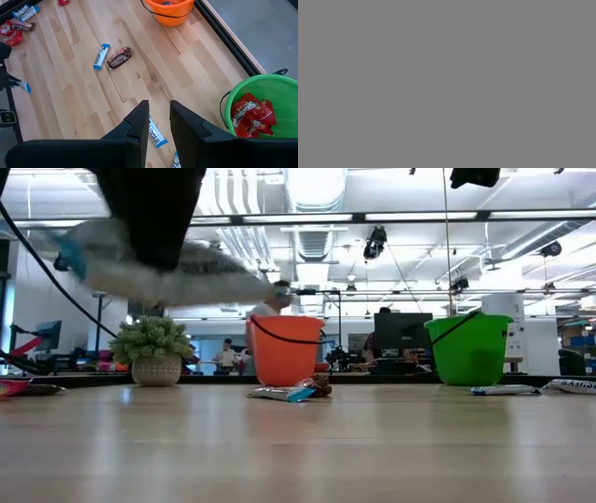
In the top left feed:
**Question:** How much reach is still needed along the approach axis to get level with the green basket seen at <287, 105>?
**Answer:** around 0.187 m

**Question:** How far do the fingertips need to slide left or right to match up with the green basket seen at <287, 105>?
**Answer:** right by 0.288 m

